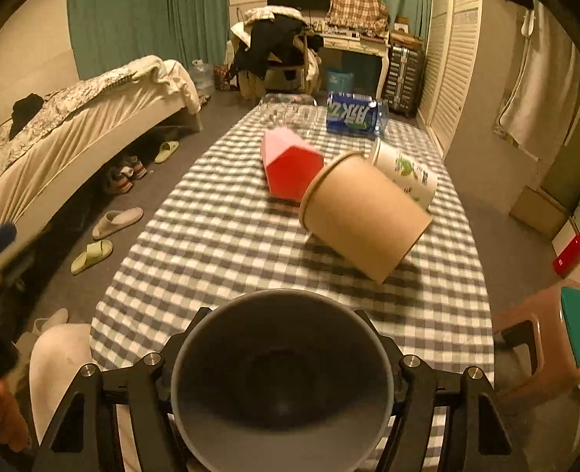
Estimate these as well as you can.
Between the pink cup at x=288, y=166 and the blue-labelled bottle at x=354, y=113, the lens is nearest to the pink cup.
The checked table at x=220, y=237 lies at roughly 0.231 m from the camera.
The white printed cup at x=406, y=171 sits 0.224 m from the camera.
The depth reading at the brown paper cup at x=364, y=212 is 0.164 m.
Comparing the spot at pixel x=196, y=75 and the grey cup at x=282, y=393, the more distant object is the spot at pixel x=196, y=75.
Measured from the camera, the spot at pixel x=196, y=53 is 2.388 m away.
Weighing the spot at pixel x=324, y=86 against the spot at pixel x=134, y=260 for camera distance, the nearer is the spot at pixel x=134, y=260.
